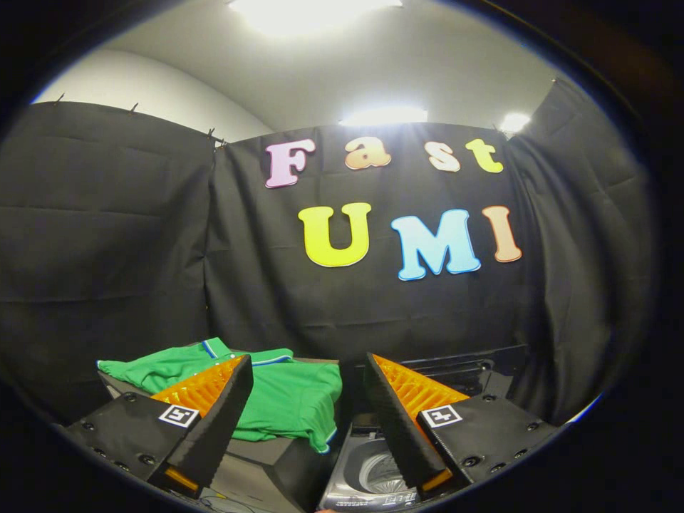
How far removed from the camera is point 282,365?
1.100ft

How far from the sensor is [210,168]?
1011mm

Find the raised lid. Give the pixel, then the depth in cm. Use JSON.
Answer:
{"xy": [465, 367], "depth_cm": 33.4}

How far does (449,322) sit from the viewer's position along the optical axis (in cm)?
85.6

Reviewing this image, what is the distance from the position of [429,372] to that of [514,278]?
816 mm

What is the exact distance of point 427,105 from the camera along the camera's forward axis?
181.8 centimetres

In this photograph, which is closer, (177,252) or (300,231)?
(177,252)

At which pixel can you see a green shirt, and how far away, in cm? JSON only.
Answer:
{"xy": [280, 395], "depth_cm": 24.3}

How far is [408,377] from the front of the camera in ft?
0.35

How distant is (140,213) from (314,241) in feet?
2.48

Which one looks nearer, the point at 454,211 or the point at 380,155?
the point at 454,211

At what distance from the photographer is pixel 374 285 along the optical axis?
95.4 centimetres

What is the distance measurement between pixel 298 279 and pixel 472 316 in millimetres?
777

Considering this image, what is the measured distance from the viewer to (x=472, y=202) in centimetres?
93.4

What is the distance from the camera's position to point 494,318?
32.49 inches

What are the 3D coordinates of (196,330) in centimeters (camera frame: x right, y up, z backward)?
(-61.4, -36.3, -80.7)

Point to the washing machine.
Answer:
(365, 477)

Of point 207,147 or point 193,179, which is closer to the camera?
point 193,179

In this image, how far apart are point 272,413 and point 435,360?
0.29 meters

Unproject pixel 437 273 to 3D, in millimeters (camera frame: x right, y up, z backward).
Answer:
(397, -78, -905)
